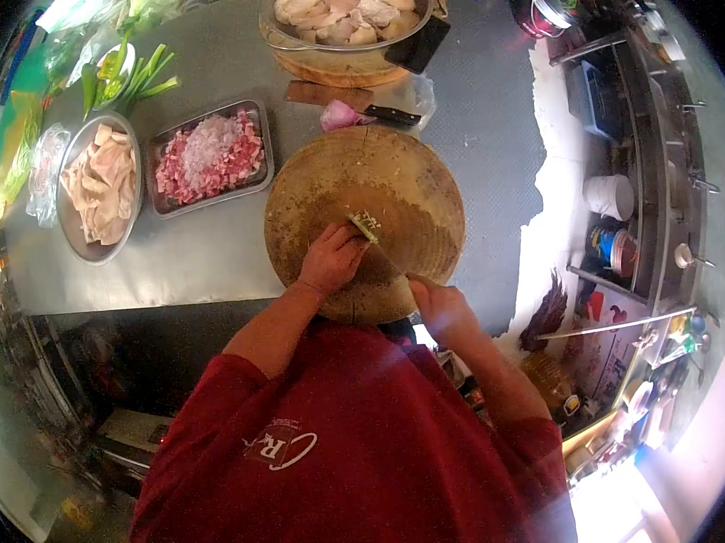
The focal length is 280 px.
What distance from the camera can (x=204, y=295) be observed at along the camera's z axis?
580 millimetres

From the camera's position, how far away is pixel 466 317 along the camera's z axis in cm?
39.9

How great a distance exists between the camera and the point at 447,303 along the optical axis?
1.322 ft

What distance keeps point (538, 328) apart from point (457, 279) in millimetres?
759

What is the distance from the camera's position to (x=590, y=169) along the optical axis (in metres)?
1.174

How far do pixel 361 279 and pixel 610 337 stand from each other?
1794 millimetres

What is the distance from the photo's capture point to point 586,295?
1.411 metres

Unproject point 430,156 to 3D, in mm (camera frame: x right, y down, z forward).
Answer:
(122, -204, 456)

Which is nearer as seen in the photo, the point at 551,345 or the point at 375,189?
the point at 375,189

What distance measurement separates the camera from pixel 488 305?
146.3cm

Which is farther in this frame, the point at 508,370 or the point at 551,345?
the point at 551,345

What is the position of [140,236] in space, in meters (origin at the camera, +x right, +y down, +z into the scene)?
(-0.546, -0.092, 0.519)

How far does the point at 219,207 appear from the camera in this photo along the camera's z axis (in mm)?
541

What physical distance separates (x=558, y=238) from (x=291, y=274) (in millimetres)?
1627

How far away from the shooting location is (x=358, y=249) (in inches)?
17.65

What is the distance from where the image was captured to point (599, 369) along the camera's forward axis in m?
1.217

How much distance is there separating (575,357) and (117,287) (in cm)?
232.9

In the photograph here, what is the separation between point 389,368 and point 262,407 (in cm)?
19.7

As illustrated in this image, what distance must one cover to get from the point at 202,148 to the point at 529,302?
5.838ft

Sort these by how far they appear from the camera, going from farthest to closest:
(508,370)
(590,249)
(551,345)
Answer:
(551,345) → (590,249) → (508,370)

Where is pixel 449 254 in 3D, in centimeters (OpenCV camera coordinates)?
(16.5, -3.2, 50.9)

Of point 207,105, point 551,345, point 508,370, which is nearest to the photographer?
point 508,370

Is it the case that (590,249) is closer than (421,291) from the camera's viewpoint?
No
